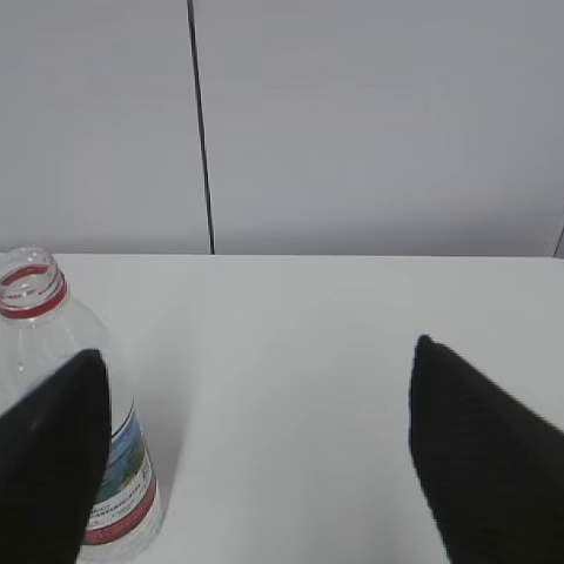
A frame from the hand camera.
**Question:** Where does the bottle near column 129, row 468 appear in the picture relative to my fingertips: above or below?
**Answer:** Below.

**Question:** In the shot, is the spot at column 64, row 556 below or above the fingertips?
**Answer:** Below.

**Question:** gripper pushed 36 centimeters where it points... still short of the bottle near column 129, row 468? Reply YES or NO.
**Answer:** NO.

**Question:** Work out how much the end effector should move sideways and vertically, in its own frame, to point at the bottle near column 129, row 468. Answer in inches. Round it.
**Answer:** 3 left, 6 down

